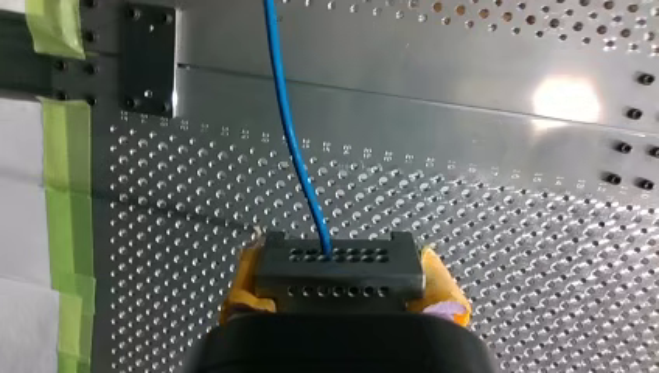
[request] Estimate depth: point [331, 58]. Reply in plain English.
[reply] Looks like 0.424 m.
[request] Work out how far point [277, 174] is from the camera's viewpoint. Reply in plain English.
[reply] Roughly 0.461 m from the viewpoint.
[request] How far away from the viewer does point [524, 142] sit? Reply in plain English.
[reply] I'd say 0.431 m.
[request] How far would I have to move to get from point [605, 104] to point [592, 128] in a straight line? Reply in plain English.
[reply] Roughly 0.022 m.
[request] how far between point [277, 174] and point [547, 70]
Reply in plain English.
[reply] 0.263 m or so.
[request] How far apart are point [524, 142] and point [331, 58] in real space, point to point? Reply in plain English.
[reply] 0.192 m or so.
[request] distance camera point [244, 123]
Reply in plain English.
[reply] It's roughly 0.449 m from the lens.
